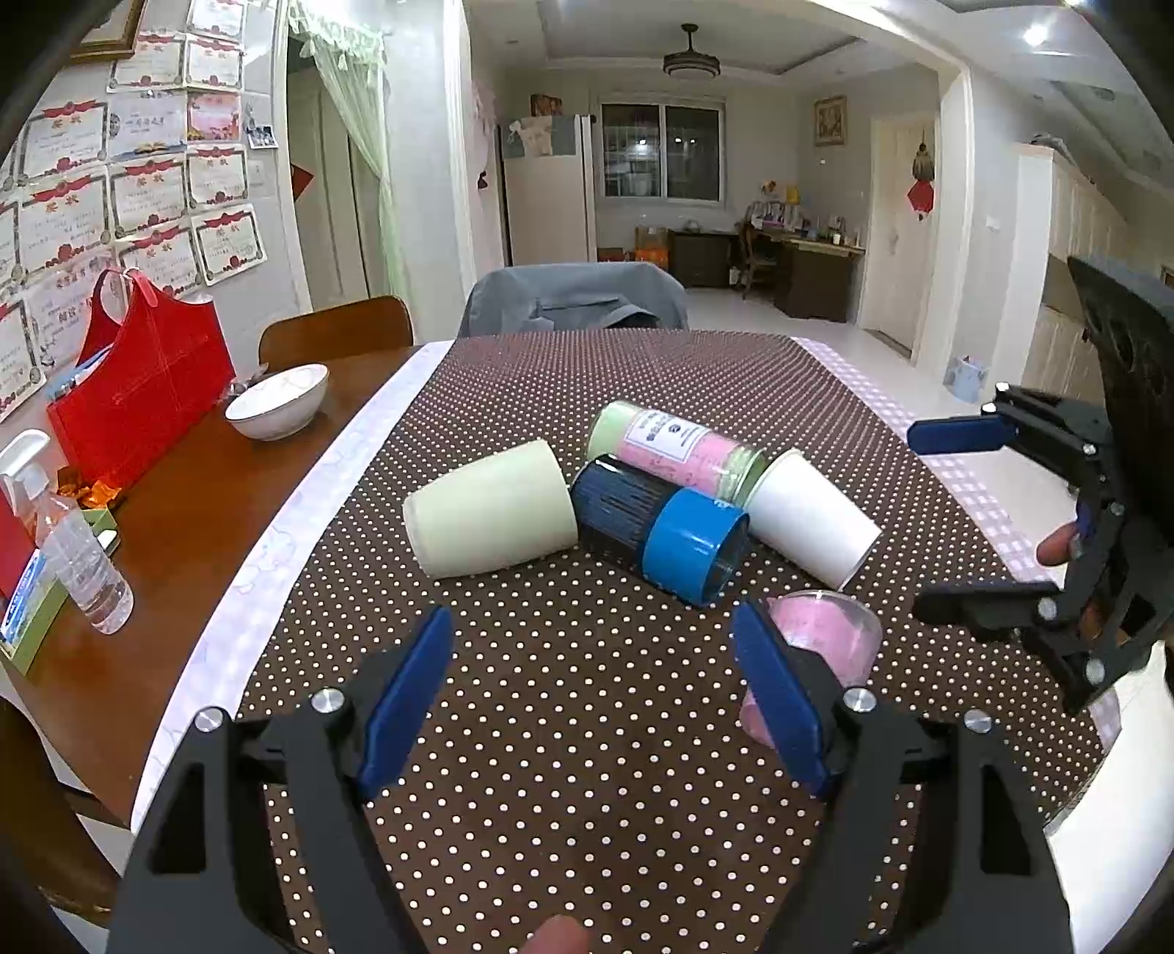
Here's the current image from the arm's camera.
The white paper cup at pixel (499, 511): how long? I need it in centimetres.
~10.5 centimetres
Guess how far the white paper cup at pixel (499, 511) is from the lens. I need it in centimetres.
~27.5 centimetres
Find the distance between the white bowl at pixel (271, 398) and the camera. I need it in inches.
~21.3 inches
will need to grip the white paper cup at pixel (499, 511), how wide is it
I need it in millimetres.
~71 millimetres
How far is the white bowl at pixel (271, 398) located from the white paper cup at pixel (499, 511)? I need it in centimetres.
~52.0 centimetres
